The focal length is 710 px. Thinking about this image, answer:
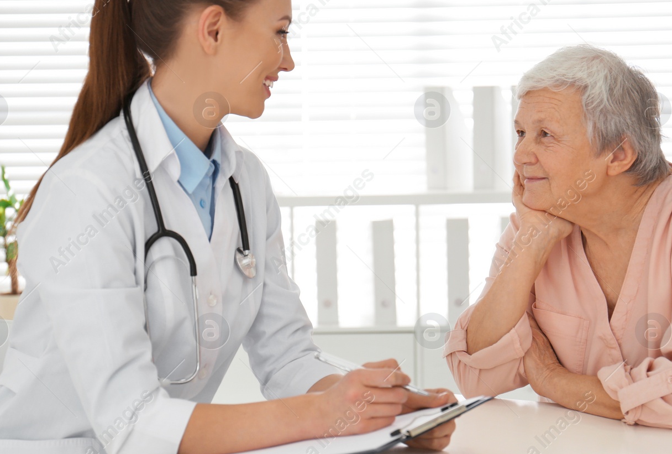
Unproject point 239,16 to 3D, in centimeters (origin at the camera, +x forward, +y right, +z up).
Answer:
(117, -16, 35)

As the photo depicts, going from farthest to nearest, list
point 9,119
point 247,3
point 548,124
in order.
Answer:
1. point 9,119
2. point 548,124
3. point 247,3

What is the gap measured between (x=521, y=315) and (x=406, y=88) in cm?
184

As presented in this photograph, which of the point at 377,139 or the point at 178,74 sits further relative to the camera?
the point at 377,139

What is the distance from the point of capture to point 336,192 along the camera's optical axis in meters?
2.75

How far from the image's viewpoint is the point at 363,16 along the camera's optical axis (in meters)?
3.06

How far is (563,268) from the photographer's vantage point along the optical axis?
1.47 meters

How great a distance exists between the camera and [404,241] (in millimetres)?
3017

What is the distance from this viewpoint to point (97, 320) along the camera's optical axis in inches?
36.2

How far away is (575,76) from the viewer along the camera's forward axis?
1383 millimetres

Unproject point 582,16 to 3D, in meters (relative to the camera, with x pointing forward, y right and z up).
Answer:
(3.02, 1.04, 0.89)

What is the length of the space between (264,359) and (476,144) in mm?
1493

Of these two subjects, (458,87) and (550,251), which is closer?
(550,251)

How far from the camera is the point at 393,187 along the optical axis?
3074 mm

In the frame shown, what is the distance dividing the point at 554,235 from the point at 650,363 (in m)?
0.34

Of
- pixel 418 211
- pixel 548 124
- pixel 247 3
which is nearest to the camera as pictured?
pixel 247 3

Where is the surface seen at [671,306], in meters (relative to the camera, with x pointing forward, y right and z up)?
(1.32, 0.62, -0.15)

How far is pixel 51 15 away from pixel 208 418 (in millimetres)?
2689

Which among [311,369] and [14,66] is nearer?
[311,369]

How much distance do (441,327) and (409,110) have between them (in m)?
1.00

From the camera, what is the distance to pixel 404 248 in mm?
3021

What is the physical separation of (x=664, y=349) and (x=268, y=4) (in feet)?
2.89

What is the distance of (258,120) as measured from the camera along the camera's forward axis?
3074mm
